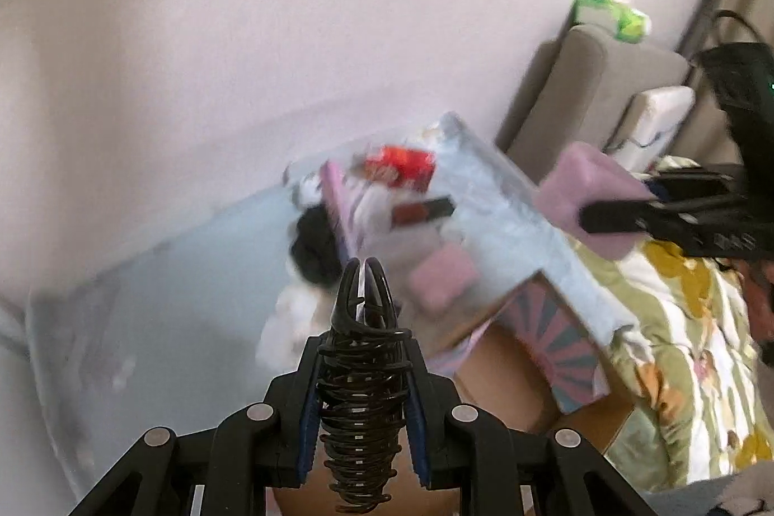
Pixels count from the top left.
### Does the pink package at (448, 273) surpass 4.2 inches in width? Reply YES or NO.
NO

